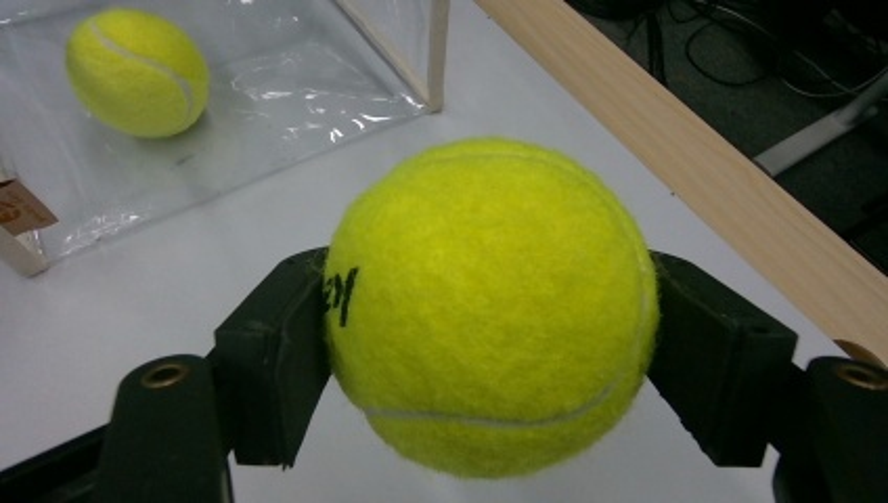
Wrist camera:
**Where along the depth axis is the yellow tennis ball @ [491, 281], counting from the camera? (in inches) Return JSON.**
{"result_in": 2.8}

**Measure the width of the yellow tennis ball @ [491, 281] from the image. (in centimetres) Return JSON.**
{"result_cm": 5.8}

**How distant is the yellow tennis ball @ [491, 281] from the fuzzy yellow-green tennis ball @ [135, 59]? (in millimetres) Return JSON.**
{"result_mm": 246}

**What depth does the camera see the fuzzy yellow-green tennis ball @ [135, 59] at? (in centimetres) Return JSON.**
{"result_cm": 22.7}

